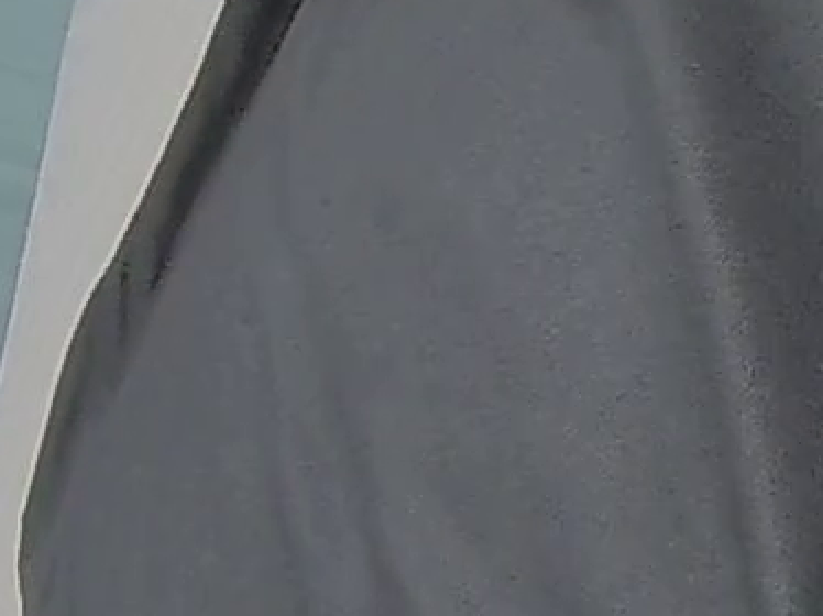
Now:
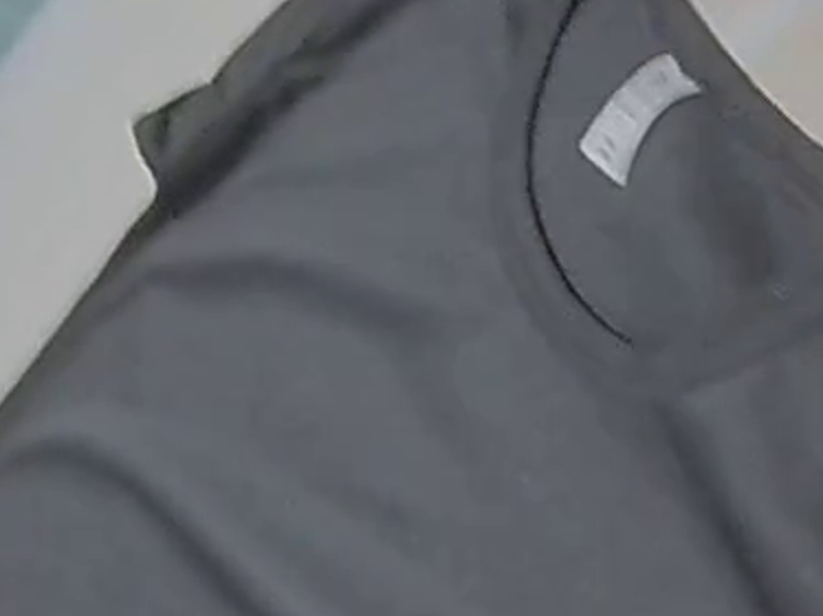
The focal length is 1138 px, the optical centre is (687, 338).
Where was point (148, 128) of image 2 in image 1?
out of view
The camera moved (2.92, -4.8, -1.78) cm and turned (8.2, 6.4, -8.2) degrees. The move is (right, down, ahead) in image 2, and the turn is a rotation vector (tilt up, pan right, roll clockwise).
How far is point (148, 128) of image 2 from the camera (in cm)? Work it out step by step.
Match in image 1: out of view, so can't triangulate
Depth ≈ 45.2 cm
